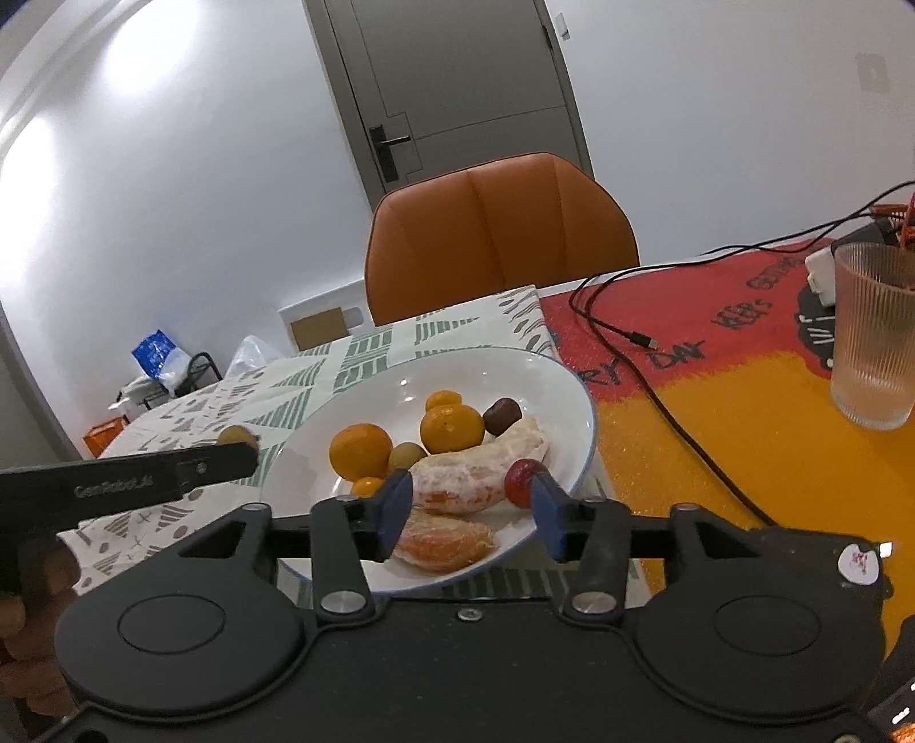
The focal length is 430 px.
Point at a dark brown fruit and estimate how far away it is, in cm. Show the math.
Pixel: (502, 415)
Endpoints: (485, 428), (517, 402)
Apparent size = sqrt((517 - 485)^2 + (428 - 402)^2) = 41 px
True size: about 2.6 cm
Distance = focal length * true size / apparent size = 430 * 2.6 / 41 = 27.3 cm
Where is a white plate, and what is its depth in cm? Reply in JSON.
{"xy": [567, 383], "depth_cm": 25.7}
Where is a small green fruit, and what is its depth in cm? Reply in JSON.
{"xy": [408, 456], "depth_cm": 25.4}
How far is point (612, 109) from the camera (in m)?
1.118
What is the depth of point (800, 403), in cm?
23.4
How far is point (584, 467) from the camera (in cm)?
18.7
